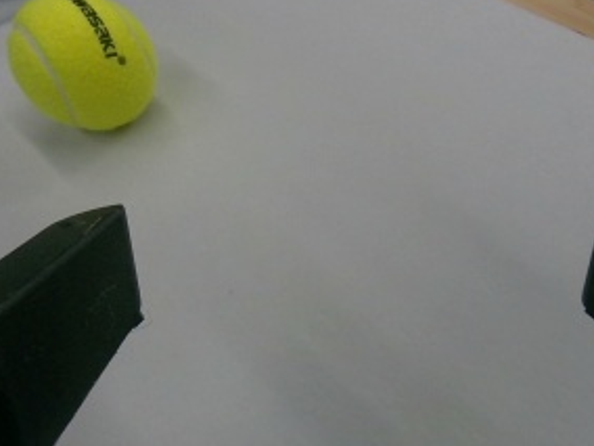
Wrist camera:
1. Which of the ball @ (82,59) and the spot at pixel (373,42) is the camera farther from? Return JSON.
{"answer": "spot at pixel (373,42)"}
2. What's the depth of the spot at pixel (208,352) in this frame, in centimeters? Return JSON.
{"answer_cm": 18.3}
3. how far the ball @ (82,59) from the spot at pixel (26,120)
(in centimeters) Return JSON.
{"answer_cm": 7.8}
